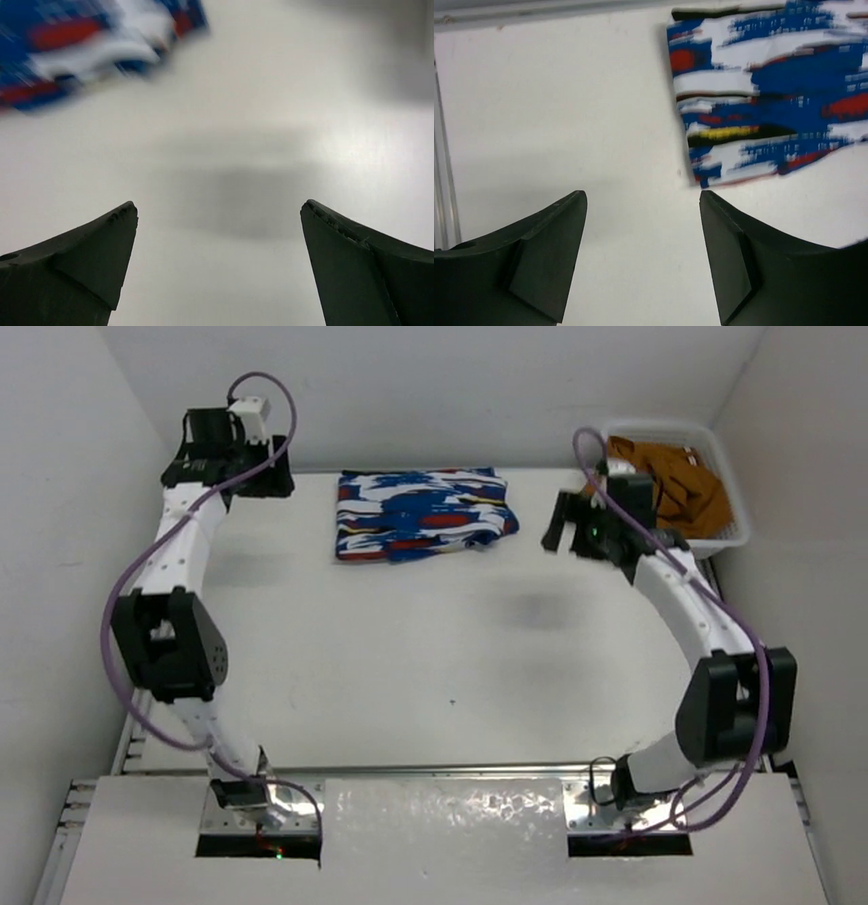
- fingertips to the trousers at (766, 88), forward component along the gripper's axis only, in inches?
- Roughly 8.6 inches.
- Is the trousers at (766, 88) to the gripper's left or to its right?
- Right.
